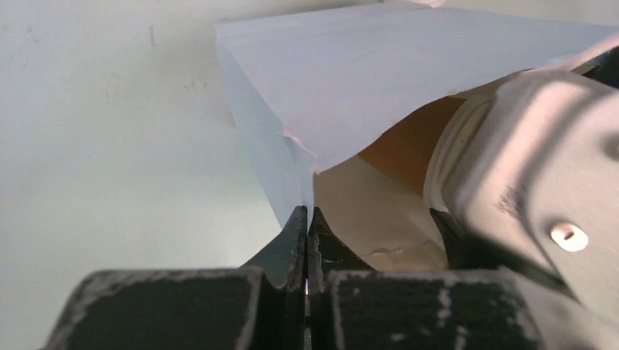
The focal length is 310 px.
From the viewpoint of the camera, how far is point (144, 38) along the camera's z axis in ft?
1.154

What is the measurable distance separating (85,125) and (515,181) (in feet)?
1.272

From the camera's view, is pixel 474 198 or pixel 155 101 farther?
pixel 155 101

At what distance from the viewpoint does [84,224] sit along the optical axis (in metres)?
0.315

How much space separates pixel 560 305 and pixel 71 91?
0.421 m

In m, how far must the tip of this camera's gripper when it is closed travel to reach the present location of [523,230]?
0.095

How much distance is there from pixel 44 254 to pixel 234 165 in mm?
203

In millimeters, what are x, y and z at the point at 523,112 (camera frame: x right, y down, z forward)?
(46, -14, 67)

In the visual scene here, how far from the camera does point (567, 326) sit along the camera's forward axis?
64 mm

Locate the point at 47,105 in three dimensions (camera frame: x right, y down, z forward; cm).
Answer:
(-27.4, -7.4, 32.3)

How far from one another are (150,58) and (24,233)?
0.218m

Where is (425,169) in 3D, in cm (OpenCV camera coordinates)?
(8.0, -0.5, 21.9)

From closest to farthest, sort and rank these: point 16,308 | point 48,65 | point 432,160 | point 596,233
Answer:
point 596,233 → point 432,160 → point 16,308 → point 48,65

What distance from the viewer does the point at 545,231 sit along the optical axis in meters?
0.066

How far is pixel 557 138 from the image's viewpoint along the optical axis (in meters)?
0.063

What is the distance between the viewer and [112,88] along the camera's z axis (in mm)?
338

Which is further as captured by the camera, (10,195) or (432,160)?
(10,195)

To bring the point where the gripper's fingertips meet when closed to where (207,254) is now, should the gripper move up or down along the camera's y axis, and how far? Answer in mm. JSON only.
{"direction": "down", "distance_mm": 67}

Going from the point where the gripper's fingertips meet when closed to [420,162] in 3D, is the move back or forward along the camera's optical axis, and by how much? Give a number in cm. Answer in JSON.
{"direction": "forward", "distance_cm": 7.2}

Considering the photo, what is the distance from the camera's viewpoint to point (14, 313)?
0.295 m

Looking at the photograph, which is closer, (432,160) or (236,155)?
(432,160)

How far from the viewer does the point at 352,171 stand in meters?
0.381

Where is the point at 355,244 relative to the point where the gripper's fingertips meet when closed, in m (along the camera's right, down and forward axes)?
(0.054, 0.063, 0.219)

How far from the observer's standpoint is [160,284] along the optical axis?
0.107ft

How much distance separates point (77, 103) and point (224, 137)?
6.10 inches

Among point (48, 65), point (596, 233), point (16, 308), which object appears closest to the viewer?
point (596, 233)

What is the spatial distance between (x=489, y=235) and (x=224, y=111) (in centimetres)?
33.3
